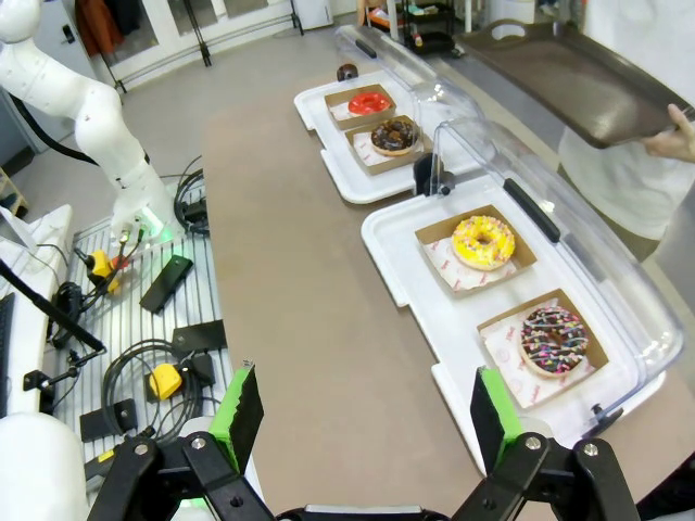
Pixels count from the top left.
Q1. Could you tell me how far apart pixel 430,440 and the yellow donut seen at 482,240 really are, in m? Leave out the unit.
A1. 0.302

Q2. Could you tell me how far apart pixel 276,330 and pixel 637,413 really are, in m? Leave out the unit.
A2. 0.532

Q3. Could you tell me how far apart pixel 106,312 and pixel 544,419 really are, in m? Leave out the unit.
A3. 0.920

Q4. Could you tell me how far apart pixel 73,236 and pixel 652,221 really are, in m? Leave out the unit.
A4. 1.482

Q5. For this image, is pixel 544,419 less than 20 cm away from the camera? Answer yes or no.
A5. No.

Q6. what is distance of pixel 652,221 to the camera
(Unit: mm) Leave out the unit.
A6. 591

